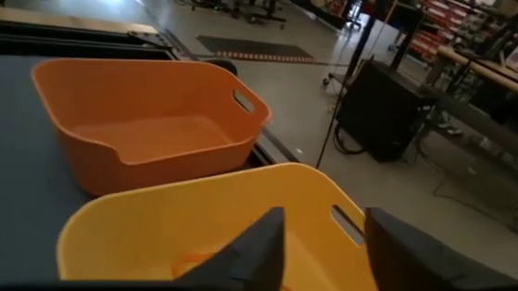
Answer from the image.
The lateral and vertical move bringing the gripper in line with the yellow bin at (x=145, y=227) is 12.1 centimetres left and 6.0 centimetres down.
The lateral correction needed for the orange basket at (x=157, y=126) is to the left.
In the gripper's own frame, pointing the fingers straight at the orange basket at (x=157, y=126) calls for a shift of 19.1 centimetres left and 2.9 centimetres down.
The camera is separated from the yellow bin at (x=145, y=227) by 21.6 centimetres.
